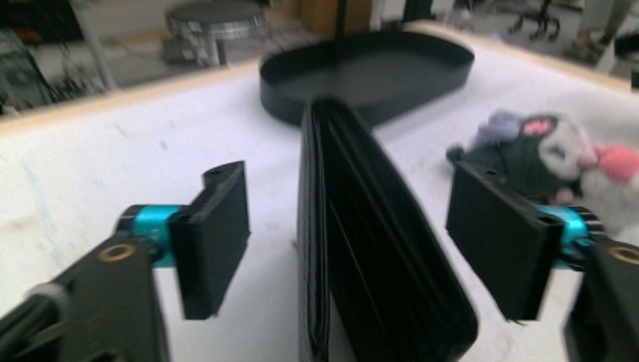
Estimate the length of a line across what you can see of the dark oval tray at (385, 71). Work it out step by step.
True size: about 24.0 cm
Edges: (261, 78), (464, 78)
Apparent size = 464 - 261 = 203 px
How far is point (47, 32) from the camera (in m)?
1.85
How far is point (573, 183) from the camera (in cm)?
22.3
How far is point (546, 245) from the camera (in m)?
0.07
